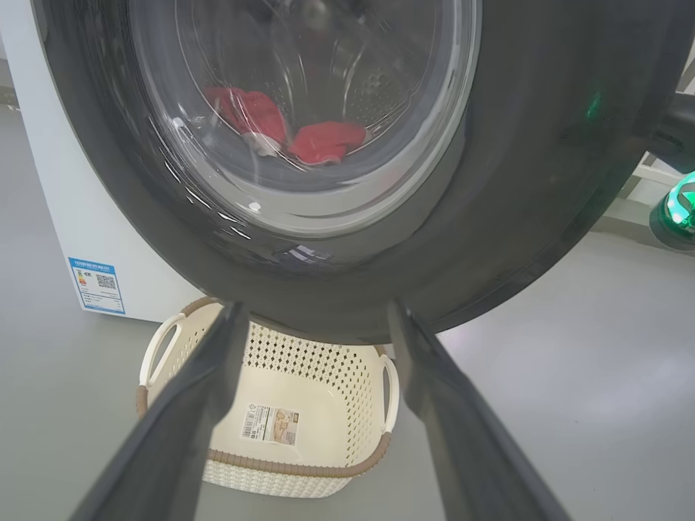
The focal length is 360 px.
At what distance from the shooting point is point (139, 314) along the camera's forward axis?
1.960 feet

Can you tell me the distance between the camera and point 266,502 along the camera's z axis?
465 millimetres

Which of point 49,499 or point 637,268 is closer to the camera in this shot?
point 49,499

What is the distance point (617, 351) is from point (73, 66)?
3.706 ft

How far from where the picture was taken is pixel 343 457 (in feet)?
1.696

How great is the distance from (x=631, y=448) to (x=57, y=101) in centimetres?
104.2

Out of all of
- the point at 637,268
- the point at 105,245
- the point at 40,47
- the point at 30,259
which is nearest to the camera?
the point at 40,47

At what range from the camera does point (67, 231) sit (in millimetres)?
480

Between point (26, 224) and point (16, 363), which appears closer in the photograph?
point (16, 363)

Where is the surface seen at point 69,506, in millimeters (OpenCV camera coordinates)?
(-337, 300, 402)

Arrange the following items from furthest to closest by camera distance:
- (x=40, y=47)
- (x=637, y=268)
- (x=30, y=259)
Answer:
(x=637, y=268)
(x=30, y=259)
(x=40, y=47)

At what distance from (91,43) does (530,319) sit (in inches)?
37.90

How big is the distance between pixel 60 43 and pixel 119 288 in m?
0.373

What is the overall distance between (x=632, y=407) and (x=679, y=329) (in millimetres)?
398

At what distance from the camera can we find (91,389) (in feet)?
1.703

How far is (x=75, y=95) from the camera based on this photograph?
330mm

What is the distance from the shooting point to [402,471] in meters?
0.547

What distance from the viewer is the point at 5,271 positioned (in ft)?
2.106

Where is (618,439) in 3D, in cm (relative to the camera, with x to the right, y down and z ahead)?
(50.1, 33.2, 69.6)

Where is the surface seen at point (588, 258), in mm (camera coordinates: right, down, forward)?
(753, -5, 1184)

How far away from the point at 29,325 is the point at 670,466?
117.0cm

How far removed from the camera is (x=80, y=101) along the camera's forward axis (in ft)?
1.094

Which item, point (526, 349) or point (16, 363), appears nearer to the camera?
point (16, 363)
